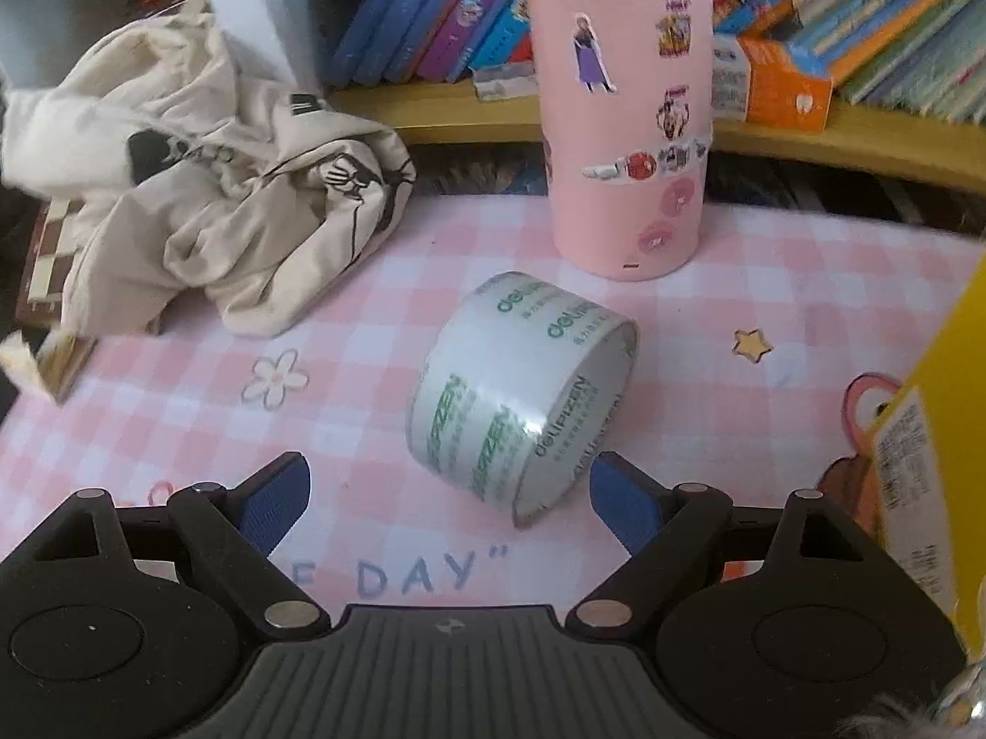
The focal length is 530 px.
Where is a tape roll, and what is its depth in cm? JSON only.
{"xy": [518, 394], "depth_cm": 14.8}
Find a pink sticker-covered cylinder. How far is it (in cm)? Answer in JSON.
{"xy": [620, 8], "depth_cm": 16.1}
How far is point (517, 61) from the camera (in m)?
0.339
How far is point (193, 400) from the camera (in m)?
0.278
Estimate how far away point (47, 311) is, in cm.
30.3
